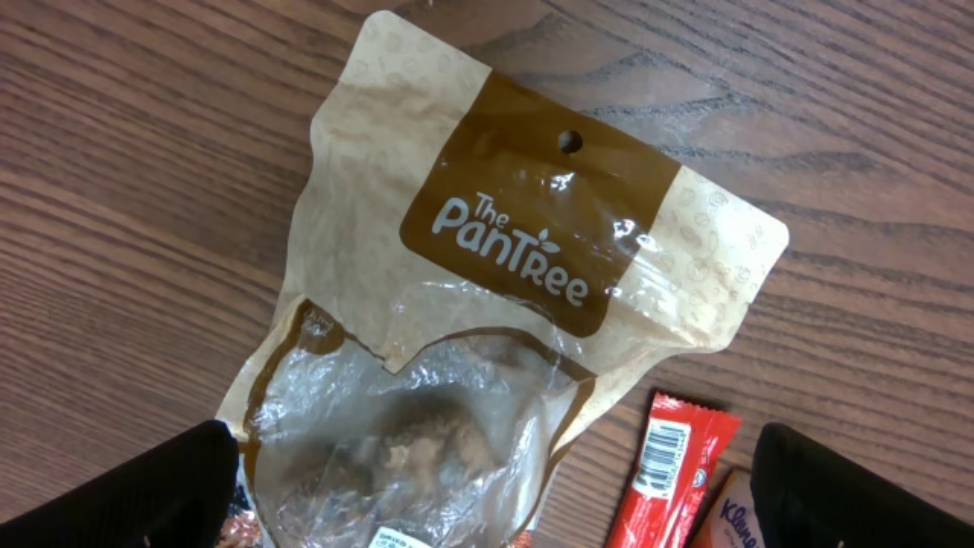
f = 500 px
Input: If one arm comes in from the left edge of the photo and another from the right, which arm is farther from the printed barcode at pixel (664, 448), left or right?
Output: left
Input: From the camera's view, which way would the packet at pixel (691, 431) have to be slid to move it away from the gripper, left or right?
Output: right
